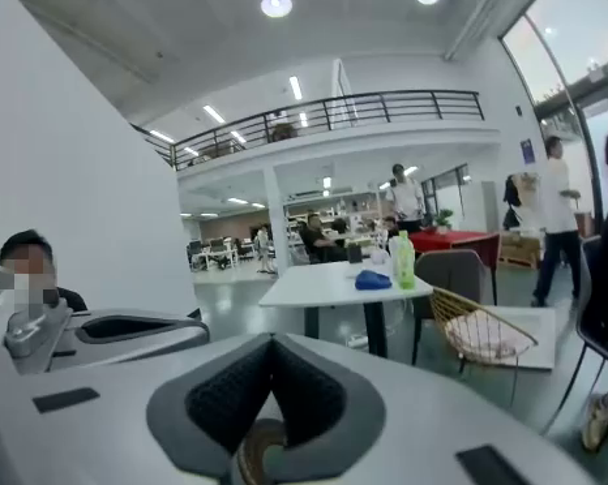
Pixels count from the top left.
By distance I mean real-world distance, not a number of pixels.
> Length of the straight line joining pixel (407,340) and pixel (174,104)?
6.51 meters
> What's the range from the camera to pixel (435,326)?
1.59 meters
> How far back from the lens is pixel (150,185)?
1.75 meters
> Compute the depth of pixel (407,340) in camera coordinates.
1.50 meters
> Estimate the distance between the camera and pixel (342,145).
3.55 meters
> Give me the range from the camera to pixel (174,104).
3.78 meters
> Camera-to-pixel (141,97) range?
3.42 meters
